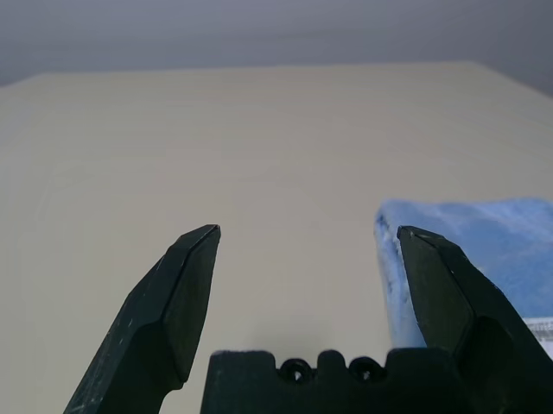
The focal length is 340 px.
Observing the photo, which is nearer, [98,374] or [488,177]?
[98,374]

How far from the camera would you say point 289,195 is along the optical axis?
344mm

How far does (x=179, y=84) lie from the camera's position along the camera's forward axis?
70.6 cm

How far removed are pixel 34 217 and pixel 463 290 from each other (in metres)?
0.373

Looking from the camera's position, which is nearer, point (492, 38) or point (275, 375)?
point (275, 375)

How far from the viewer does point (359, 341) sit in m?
0.194

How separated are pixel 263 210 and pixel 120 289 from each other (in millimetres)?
141

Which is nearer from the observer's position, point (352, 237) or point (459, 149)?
point (352, 237)

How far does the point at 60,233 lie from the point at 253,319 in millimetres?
209

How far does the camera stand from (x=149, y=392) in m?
0.077

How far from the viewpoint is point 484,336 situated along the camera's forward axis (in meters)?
0.076

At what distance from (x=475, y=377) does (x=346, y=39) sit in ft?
2.354

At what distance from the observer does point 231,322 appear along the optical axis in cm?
21.0

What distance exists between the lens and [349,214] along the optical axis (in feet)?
1.016

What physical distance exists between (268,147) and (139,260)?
0.808ft

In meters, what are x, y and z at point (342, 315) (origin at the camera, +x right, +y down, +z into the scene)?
(0.043, 0.067, 0.211)

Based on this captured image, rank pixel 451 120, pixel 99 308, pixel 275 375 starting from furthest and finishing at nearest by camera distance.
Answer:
1. pixel 451 120
2. pixel 99 308
3. pixel 275 375

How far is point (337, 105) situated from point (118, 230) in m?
0.438

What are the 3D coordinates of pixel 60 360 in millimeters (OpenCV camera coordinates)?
(-120, 87, 191)

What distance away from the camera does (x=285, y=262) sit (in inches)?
10.07

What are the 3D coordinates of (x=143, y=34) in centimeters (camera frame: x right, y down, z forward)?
(-26.0, -34.8, 67.9)

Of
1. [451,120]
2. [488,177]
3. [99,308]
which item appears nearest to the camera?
[99,308]

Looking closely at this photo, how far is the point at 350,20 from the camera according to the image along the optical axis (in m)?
0.657
